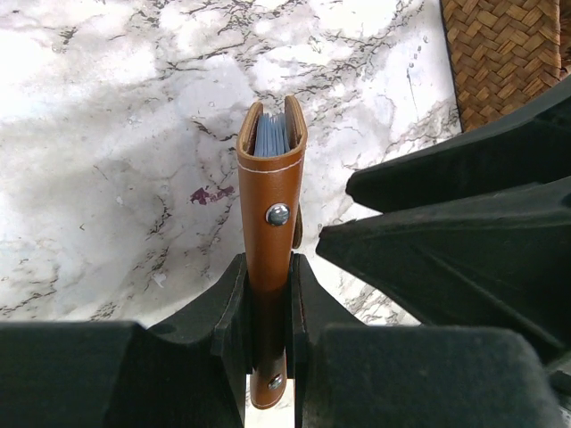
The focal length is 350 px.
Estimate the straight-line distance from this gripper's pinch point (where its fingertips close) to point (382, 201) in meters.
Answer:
0.059

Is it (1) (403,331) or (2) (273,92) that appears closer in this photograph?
(1) (403,331)

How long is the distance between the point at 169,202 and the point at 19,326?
14.4 centimetres

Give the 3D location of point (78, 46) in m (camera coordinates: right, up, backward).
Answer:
(-0.083, 0.068, -0.136)

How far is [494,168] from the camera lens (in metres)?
0.138

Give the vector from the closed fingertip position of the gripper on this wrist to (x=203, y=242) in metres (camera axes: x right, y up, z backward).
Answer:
(-0.039, 0.006, -0.039)

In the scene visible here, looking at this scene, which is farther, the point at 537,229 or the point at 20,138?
the point at 20,138

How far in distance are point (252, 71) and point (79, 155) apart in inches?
3.76

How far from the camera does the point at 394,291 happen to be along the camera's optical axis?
0.126 metres

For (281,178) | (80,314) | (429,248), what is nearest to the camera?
(281,178)

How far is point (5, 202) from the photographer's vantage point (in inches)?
5.17

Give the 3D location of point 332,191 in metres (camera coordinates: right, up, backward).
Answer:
(0.030, 0.019, -0.243)

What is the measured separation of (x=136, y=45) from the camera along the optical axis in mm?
149

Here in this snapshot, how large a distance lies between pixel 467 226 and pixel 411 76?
0.697 feet

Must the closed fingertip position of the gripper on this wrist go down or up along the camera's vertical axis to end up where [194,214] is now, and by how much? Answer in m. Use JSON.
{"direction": "up", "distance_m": 0.021}

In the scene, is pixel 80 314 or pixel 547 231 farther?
pixel 80 314

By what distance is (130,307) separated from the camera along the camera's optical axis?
0.170 metres

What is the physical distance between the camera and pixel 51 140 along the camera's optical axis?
0.136 meters

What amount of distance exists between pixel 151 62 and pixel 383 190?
0.389ft

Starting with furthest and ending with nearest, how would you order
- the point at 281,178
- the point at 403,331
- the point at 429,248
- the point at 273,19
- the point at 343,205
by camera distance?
the point at 343,205 → the point at 273,19 → the point at 429,248 → the point at 281,178 → the point at 403,331

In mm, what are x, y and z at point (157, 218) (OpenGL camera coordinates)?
(-64, 0, -169)

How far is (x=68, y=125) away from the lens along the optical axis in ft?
0.456

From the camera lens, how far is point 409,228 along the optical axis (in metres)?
0.112

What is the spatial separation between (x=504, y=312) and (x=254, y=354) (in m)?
0.087

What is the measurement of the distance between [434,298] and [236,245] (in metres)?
0.115

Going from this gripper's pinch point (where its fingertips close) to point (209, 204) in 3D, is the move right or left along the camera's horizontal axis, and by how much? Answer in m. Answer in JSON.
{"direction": "left", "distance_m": 0.035}

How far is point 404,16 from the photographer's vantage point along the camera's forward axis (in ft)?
0.839
